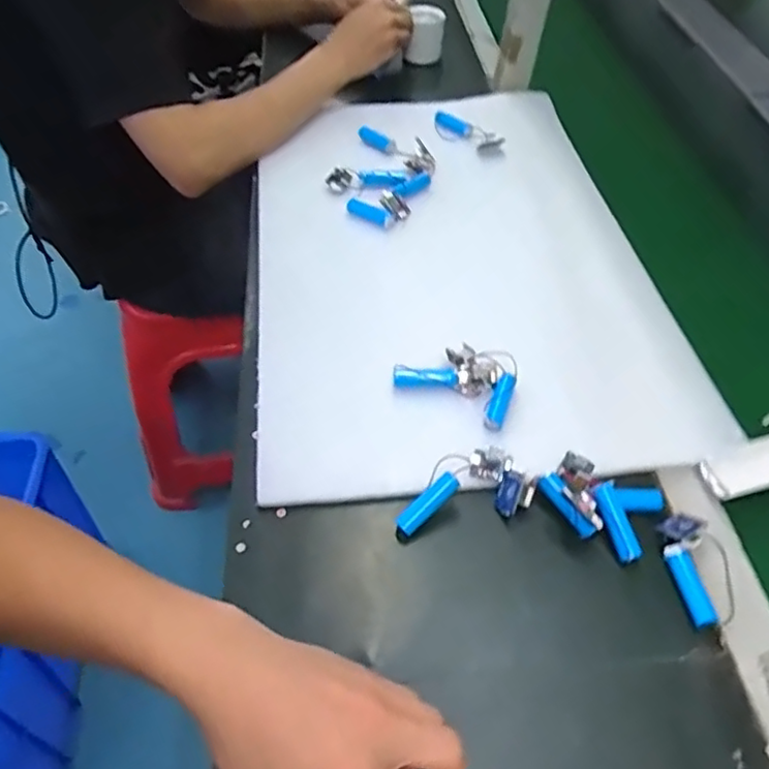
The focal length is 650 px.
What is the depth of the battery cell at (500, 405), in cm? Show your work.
Endpoints: (508, 372), (489, 429)
Actual size ≈ 4.6 cm
Apparent size = √((508 - 489)² + (429 - 372)²) = 60 px
Distance = focal length × actual size / apparent size = 650 × 4.6 / 60 = 49.8 cm
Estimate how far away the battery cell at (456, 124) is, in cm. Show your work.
Endpoints: (434, 115), (472, 133)
Actual size ≈ 4.9 cm
Apparent size = √((472 - 434)² + (133 - 115)²) = 42 px
Distance = focal length × actual size / apparent size = 650 × 4.9 / 42 = 75.8 cm
